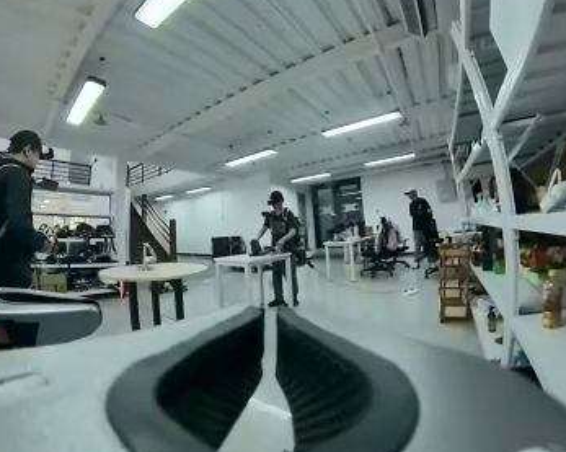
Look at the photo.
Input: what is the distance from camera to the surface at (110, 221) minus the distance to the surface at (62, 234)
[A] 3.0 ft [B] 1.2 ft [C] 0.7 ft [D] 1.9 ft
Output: A
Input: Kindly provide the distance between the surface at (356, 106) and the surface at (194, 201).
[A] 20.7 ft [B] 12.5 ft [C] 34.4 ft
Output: B
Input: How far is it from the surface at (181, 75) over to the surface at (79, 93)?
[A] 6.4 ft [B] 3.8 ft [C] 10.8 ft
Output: B
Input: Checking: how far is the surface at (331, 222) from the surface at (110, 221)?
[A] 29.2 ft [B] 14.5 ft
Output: B
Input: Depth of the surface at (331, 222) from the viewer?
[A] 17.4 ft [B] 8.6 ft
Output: A
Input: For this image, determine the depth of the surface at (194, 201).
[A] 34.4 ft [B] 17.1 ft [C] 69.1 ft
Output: B
